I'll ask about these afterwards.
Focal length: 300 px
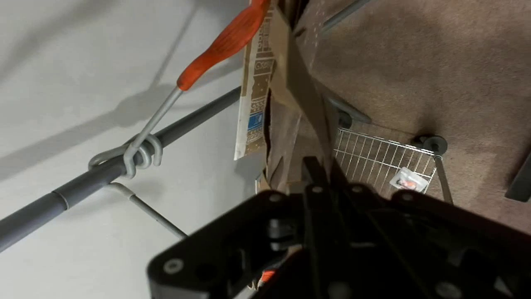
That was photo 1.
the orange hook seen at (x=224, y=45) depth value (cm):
28.4
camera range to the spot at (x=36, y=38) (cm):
44.4
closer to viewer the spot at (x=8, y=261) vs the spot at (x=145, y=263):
spot at (x=8, y=261)
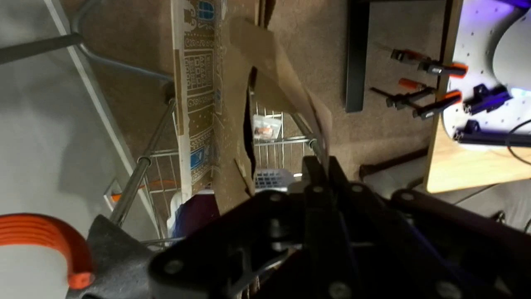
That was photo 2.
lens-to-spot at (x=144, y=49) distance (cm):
119.0
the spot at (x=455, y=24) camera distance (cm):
58.5
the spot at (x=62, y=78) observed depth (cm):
100.3
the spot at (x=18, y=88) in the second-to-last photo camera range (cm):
43.1
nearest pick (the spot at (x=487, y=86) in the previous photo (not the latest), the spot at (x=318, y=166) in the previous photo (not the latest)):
spot at (x=318, y=166) in the previous photo (not the latest)
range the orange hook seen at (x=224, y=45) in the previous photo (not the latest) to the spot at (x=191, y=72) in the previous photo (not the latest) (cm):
4.1
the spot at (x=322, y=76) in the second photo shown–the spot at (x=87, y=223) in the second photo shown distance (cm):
104.3
